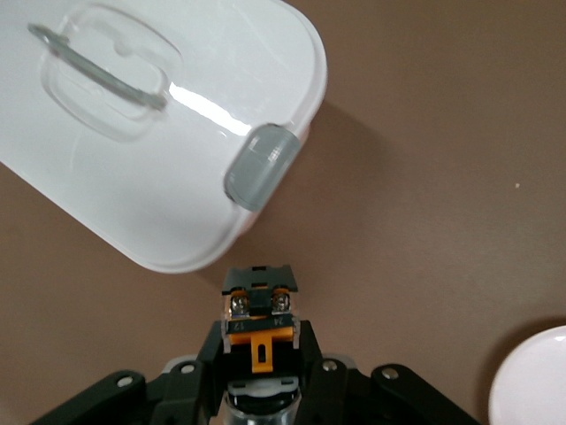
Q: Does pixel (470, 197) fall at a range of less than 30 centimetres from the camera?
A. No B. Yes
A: A
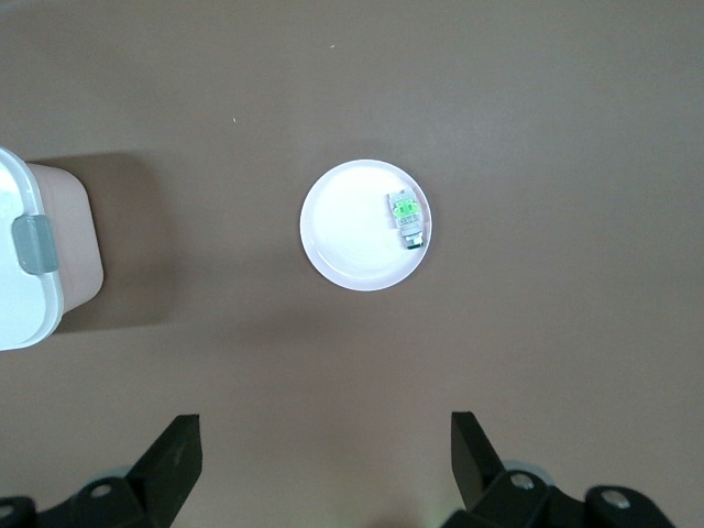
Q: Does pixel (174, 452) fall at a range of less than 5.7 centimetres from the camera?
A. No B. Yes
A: A
